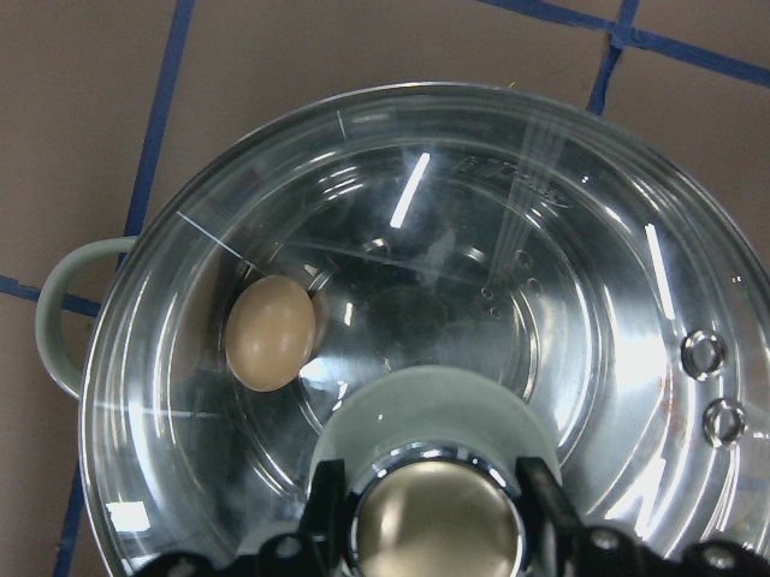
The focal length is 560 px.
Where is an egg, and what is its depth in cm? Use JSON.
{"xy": [271, 323], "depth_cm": 26.1}
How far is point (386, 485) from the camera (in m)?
0.14
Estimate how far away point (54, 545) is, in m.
0.36
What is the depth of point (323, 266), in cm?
27.5
